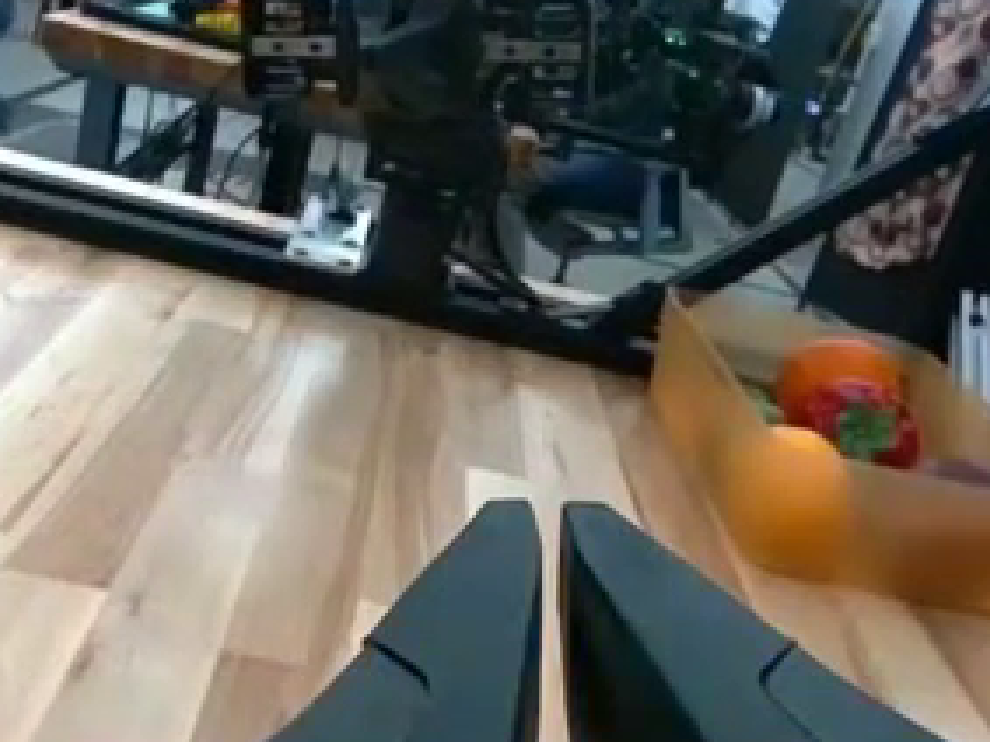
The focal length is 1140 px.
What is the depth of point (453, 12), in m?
0.55
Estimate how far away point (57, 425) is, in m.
0.51
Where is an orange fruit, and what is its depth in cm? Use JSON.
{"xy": [785, 477], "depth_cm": 54.9}
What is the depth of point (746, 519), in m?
0.56
